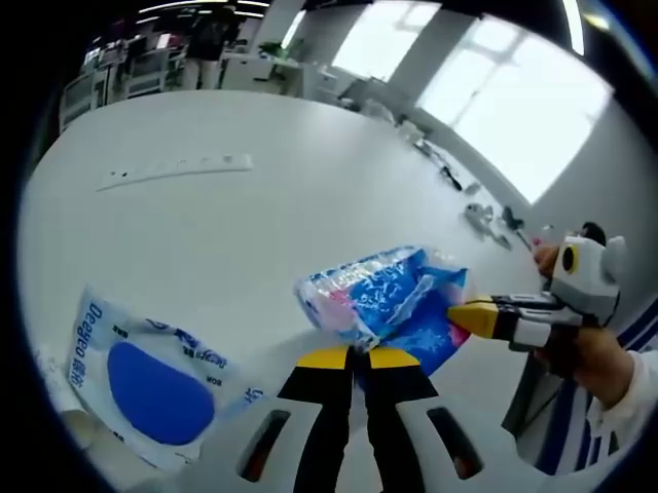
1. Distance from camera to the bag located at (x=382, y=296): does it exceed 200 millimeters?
No
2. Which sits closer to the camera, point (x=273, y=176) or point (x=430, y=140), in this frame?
Point (x=273, y=176)
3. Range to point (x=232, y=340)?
167 millimeters
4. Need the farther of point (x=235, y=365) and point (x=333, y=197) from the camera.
Point (x=333, y=197)
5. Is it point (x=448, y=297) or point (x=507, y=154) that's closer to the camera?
Point (x=448, y=297)
